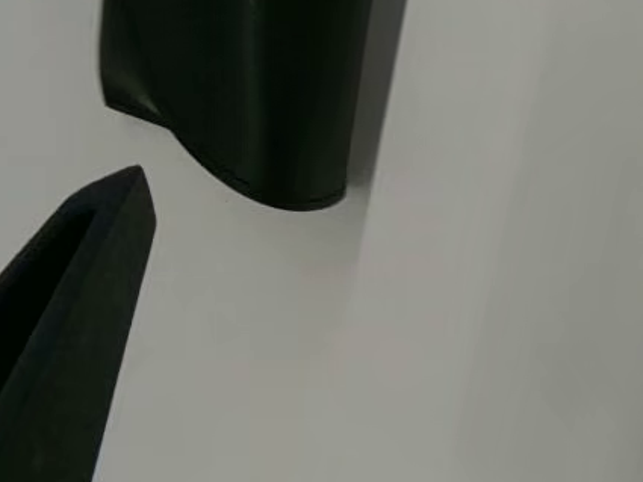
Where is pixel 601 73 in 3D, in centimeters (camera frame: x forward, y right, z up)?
(21.7, 6.4, 3.9)

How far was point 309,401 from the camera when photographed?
273 mm

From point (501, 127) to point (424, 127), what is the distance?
2.0 cm

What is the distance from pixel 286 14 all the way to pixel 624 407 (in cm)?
12.3

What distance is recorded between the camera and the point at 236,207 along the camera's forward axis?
268mm

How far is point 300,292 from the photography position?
265 millimetres

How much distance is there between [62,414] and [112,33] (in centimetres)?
17.7

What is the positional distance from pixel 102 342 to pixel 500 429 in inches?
6.47

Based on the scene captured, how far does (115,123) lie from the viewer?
27.7 cm

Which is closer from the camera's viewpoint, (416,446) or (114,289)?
(114,289)

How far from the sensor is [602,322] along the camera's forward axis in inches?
9.10

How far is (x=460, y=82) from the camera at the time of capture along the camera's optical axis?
0.233 m

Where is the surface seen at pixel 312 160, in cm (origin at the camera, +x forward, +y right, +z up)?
(22.4, -0.1, 1.8)

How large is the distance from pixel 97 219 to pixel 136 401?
19.7 centimetres

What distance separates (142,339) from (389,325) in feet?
0.255

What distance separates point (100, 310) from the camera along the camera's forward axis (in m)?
0.105

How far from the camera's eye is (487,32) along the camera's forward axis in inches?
8.93

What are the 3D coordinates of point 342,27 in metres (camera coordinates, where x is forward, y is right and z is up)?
(0.218, 0.005, 0.047)

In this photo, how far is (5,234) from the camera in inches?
11.96
